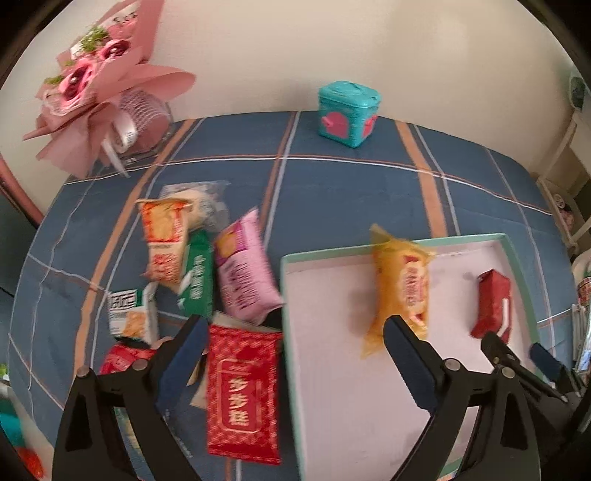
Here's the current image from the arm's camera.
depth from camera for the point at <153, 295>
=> It's about 203 millimeters away.
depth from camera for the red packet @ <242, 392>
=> It's about 143 millimeters away.
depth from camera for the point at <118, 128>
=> It's about 208 millimeters away.
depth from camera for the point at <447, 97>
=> It's about 284 millimeters away.
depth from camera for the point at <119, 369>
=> It's about 132 millimeters away.
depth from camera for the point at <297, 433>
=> It's about 127 millimeters away.
